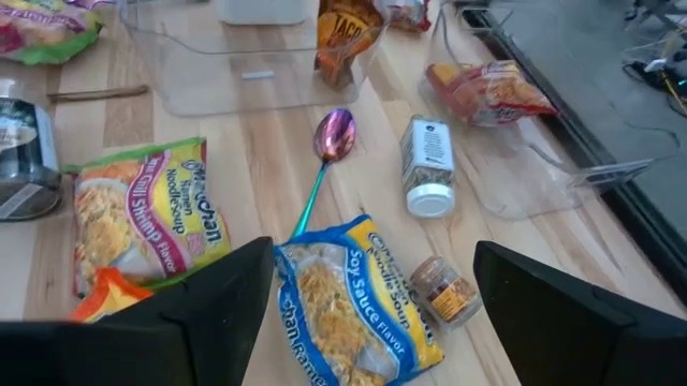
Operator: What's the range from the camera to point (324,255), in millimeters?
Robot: It's roughly 261 mm from the lens.
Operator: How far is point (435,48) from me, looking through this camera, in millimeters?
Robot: Its depth is about 429 mm.
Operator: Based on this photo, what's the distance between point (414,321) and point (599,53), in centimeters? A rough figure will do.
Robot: Approximately 303 cm.
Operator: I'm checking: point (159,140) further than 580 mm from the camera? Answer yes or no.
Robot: no
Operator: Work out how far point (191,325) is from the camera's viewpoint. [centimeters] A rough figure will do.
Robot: Close to 6 cm.
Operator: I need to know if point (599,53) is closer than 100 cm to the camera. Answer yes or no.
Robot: no
